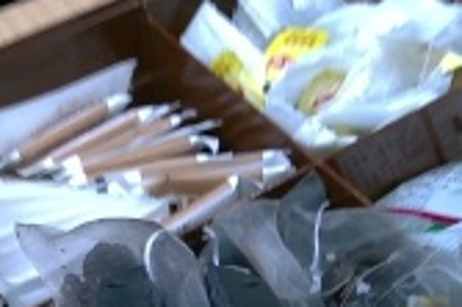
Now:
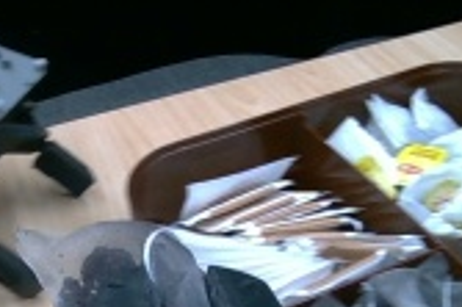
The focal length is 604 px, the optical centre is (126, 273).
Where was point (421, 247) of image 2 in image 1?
[286, 167]
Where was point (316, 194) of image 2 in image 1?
[165, 110]
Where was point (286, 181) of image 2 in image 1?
[122, 95]
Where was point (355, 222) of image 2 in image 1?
[210, 142]
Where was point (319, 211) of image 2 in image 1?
[169, 132]
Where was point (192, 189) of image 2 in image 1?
out of view
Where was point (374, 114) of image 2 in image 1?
out of view
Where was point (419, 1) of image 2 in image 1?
out of view
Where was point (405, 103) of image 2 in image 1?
out of view
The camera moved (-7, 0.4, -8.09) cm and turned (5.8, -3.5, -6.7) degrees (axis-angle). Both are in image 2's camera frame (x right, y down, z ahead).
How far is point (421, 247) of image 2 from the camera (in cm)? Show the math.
Same point in image 1: (286, 167)
Lens distortion: small
Corrected for the turn = (286, 167) rotated by (-5.8, 3.5, 6.7) degrees = (332, 249)
Disparity in x = 332 - 421 = -89 px
Pixels from centre = 332 - 126 = 206 px
Depth = (focal length × move right - pixels from centre × move ahead) / disparity = (604 × (-7) - 206 × (-8.09)) / (-89) = (-4228 - (-1666.54)) / (-89) = -2561.46 / (-89) = 28.8 cm
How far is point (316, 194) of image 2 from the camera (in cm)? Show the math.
Same point in image 1: (165, 110)
Lens distortion: small
Corrected for the turn = (165, 110) rotated by (-5.8, 3.5, 6.7) degrees = (216, 181)
Disparity in x = 216 - 316 = -100 px
Pixels from centre = 216 - 126 = 90 px
Depth = (focal length × move right - pixels from centre × move ahead) / disparity = (604 × (-7) - 90 × (-8.09)) / (-100) = (-4228 - (-728.1)) / (-100) = -3499.9 / (-100) = 35.0 cm
